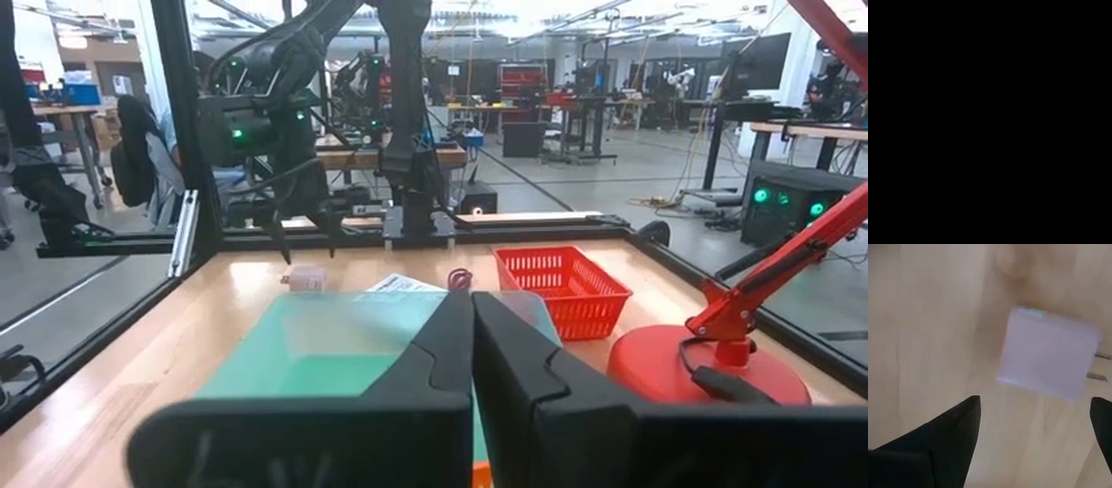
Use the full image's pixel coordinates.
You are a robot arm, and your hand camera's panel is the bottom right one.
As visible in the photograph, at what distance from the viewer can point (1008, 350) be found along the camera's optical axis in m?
0.093

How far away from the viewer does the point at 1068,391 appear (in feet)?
0.309

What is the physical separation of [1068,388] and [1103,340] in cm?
4.1

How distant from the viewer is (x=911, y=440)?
6.6 cm

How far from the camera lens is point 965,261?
0.116m

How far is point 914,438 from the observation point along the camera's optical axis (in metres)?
0.067

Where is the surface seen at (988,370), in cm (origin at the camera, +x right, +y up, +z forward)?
(0.0, -0.3, 13.0)

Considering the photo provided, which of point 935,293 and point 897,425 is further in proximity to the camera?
point 897,425

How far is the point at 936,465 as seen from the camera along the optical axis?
0.064m

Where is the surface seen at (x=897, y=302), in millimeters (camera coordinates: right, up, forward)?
(-52, 36, 129)

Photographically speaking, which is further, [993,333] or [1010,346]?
[993,333]

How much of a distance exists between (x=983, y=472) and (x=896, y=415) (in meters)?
0.072

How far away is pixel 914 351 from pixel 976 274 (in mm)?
57

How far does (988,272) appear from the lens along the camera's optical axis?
0.114 meters

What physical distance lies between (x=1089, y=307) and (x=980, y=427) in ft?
0.321

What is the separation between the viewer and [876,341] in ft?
0.451

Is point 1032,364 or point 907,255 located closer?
point 1032,364
